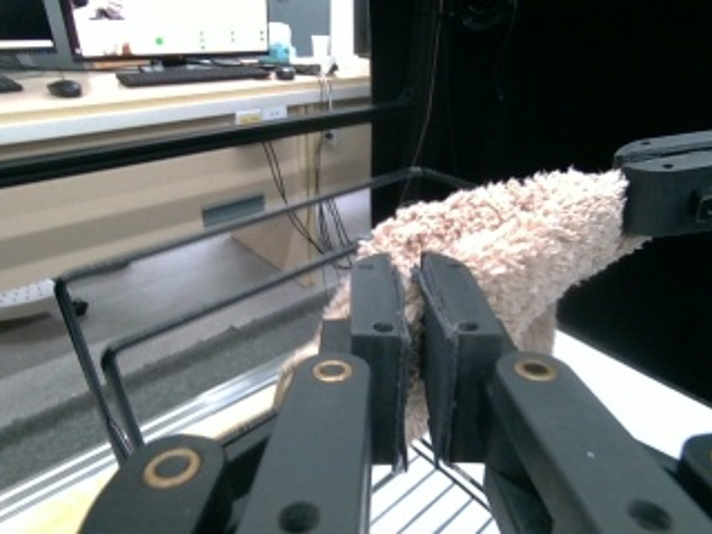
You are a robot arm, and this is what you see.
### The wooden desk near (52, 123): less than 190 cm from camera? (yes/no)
Yes

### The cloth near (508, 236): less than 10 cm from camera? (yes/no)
No

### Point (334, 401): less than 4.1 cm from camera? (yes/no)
No

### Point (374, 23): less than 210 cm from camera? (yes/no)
Yes

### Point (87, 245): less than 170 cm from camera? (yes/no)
Yes

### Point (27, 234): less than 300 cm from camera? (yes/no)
Yes

